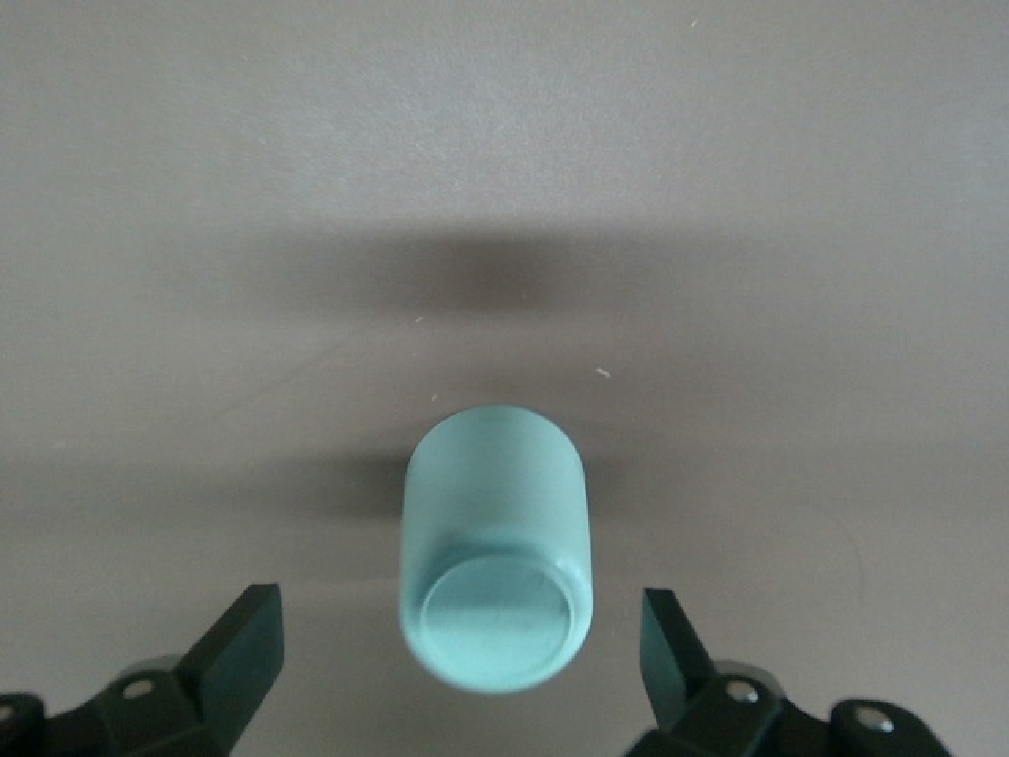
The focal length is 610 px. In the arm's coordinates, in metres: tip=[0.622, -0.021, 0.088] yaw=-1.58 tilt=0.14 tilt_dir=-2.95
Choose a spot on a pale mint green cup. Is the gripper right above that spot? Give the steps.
Pale mint green cup: pixel (495, 566)
Spot straight below the gripper: (468, 591)
Gap right in the picture ≈ 0.007 m
Gap up in the picture ≈ 0.007 m
Picture right, in the arm's axes = (cos(yaw), sin(yaw)) = (cos(-1.58), sin(-1.58)) = (-0.009, -1.000)
Picture up, in the arm's axes = (-sin(yaw), cos(yaw)) = (1.000, -0.009)
Move = gap right * picture right + gap up * picture up = 0.007 * (-0.009, -1.000) + 0.007 * (1.000, -0.009) = (0.007, -0.007) m
Goal = tip + move = (0.622, -0.021) + (0.007, -0.007) = (0.629, -0.028) m
Distance to move = sqrt(0.007^2 + (-0.007)^2) = 0.010 m
Lined up (within 0.02 m)? 0.010 < 0.02, so yes
